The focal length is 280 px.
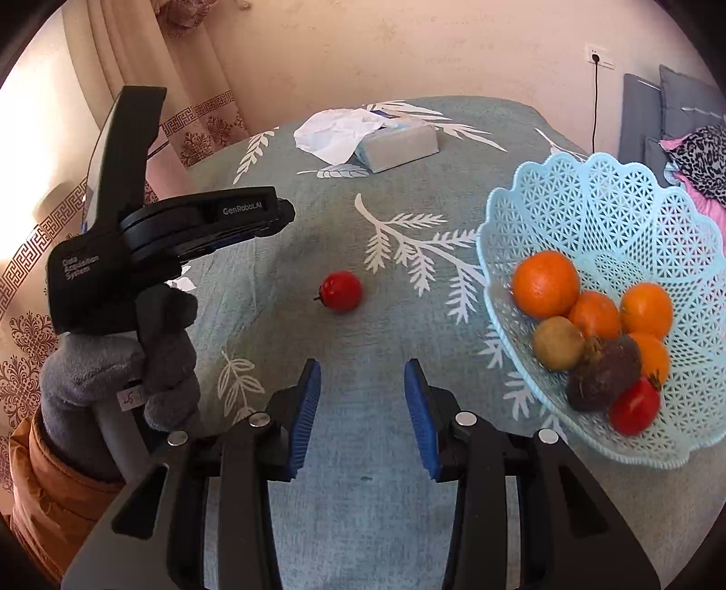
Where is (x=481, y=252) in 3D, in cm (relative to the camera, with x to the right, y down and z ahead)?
(6.2, -2.3, 13.1)

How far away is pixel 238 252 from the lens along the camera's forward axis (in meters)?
0.268

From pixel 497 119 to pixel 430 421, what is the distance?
1.490ft

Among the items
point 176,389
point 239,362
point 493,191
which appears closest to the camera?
point 176,389

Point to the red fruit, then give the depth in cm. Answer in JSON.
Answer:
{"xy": [340, 291], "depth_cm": 17.7}

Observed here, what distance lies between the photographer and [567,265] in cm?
11.3

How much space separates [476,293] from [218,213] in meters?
0.157

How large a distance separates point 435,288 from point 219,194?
0.142m

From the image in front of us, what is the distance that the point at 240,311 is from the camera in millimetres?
215

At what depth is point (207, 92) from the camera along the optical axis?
0.723 m

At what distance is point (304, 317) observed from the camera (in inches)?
7.71

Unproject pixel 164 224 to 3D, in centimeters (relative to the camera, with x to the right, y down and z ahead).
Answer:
(-7.5, -2.8, 8.6)

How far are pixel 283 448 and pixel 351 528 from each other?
0.080 meters

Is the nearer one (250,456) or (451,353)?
(250,456)

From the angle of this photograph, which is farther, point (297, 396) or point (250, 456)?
point (297, 396)

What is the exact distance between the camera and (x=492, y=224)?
0.482 feet

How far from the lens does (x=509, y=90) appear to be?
731 millimetres

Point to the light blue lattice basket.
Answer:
(603,218)

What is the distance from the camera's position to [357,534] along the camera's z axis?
0.329ft
